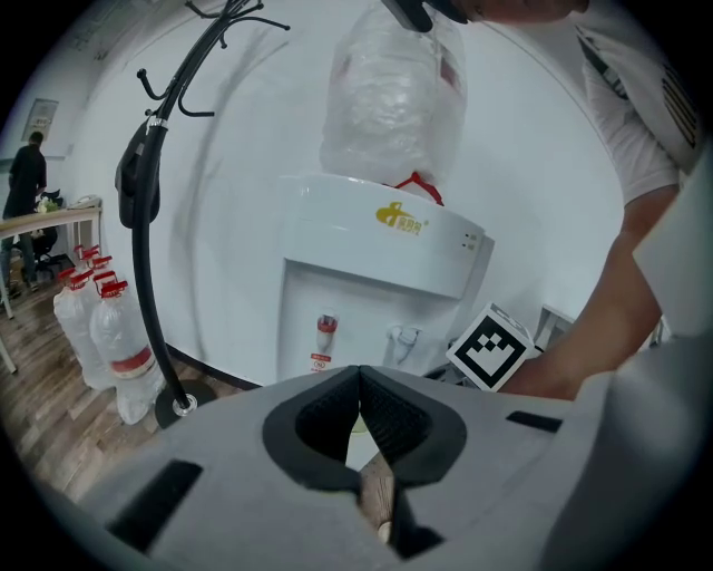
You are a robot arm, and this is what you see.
Check whether the spot at pixel (x=362, y=301) lies at a greater depth than the spot at pixel (x=345, y=243). (yes/no)
yes

The spot at pixel (x=443, y=286) closer than the spot at pixel (x=482, y=336)? (yes/no)
no

Depth check: which is nearer the camera, the spot at pixel (x=304, y=367) or the spot at pixel (x=400, y=264)?
the spot at pixel (x=400, y=264)

camera to the spot at pixel (x=494, y=298) distance pls
(in inches)
20.7 inches

Give the 3D distance separating the spot at pixel (x=304, y=367) and the spot at pixel (x=400, y=264). (in inches)
9.7 inches

